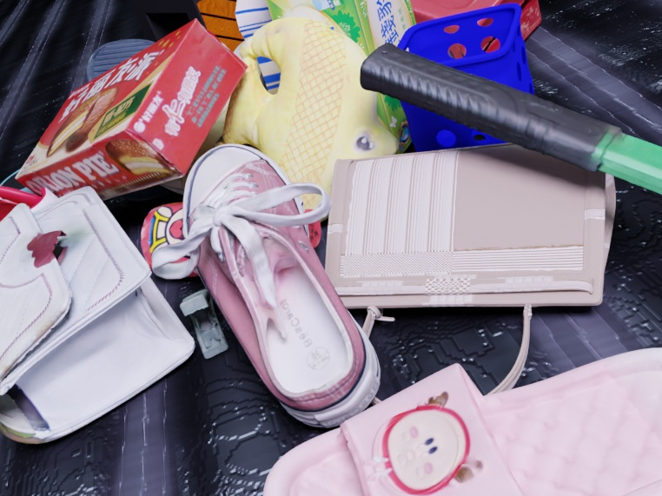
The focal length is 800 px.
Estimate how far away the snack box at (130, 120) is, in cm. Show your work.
Opposite edges: (30, 190), (241, 63)
True size across the view ≈ 21.0 cm
Size in pixels = √((241 − 30)² + (190 − 63)²) = 246 px
Depth = focal length × true size ÷ size in pixels = 800 × 21.0 ÷ 246 = 68.3 cm
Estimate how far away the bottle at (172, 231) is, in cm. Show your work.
Opposite edges: (139, 240), (322, 240)
True size across the view ≈ 14.1 cm
Size in pixels = 322 − 139 = 183 px
Depth = focal length × true size ÷ size in pixels = 800 × 14.1 ÷ 183 = 61.6 cm
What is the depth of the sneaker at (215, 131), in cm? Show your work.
Opposite edges: (244, 42), (166, 188)
True size across the view ≈ 16.2 cm
Size in pixels = √((244 − 166)² + (188 − 42)²) = 166 px
Depth = focal length × true size ÷ size in pixels = 800 × 16.2 ÷ 166 = 78.1 cm
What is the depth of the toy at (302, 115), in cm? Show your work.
Opposite edges: (225, 119), (405, 121)
True size across the view ≈ 14.1 cm
Size in pixels = √((405 − 225)² + (121 − 119)²) = 180 px
Depth = focal length × true size ÷ size in pixels = 800 × 14.1 ÷ 180 = 62.7 cm
